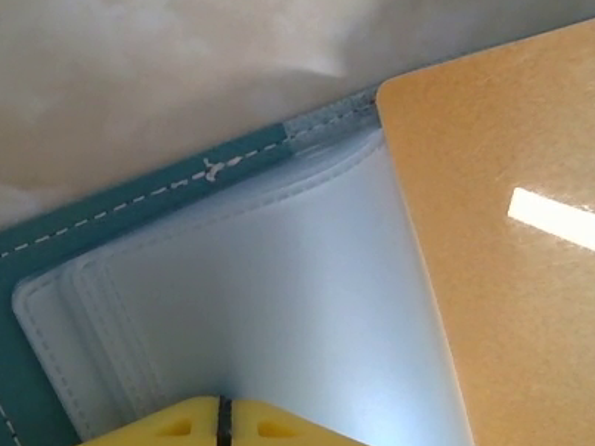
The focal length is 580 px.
### Tell me the distance from the camera to point 204,364.
About 9.2 centimeters.

### Where along the depth axis is point 322,42, counting from the camera?
About 9.4 centimeters.

### Is the separation between point 375,381 and the camera under 23 centimeters? Return a boolean.
True

### How much distance lies between point 375,381 and point 322,42, point to point?
About 5.7 centimeters.

### Which object has the greater depth, point 114,136 or point 477,8?
Point 477,8.

### Range to point 142,235?
About 8.2 centimeters.

### What's the straight distance from point 477,8 over to point 204,364?
About 7.7 centimeters.

